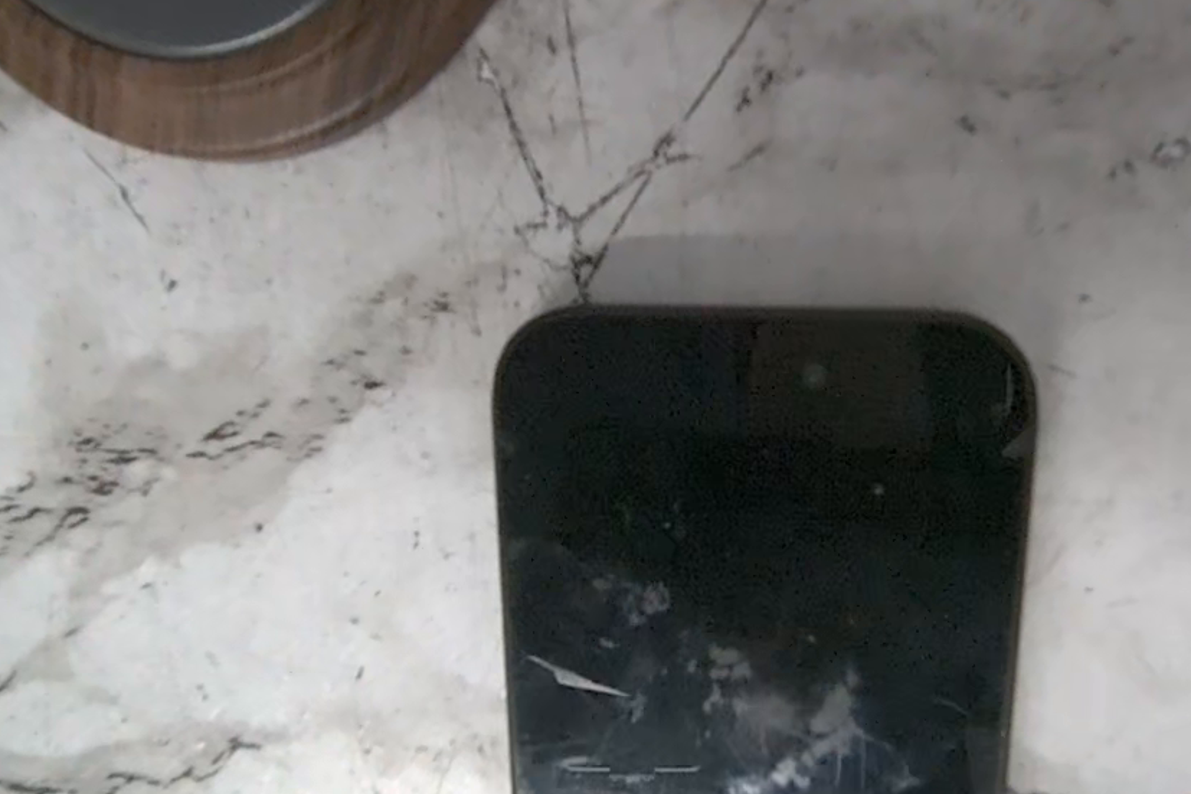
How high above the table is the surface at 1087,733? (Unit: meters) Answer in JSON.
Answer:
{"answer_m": 0.000}
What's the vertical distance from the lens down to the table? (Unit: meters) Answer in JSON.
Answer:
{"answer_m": 0.133}
